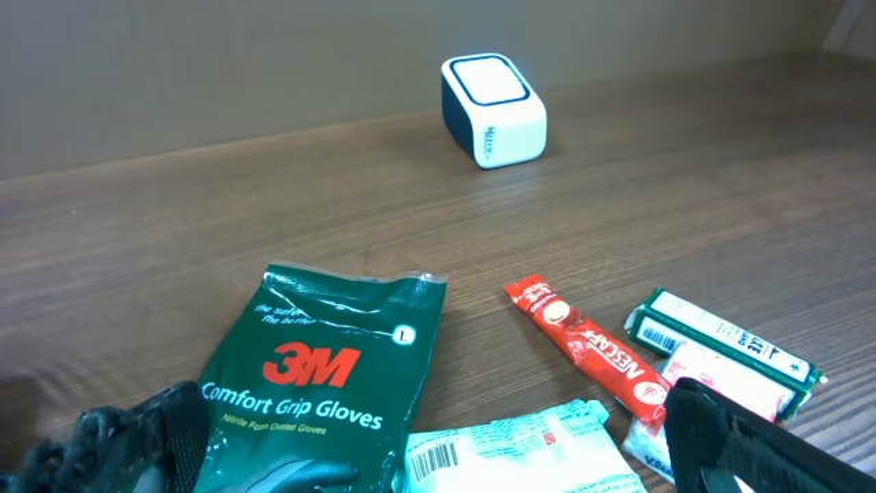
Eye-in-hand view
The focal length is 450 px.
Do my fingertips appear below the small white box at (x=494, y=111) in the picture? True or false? True
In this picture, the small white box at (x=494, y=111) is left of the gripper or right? Right
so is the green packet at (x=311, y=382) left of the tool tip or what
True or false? True
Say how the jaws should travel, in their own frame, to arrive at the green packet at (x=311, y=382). Left 73 mm, down 108 mm and forward 122 mm
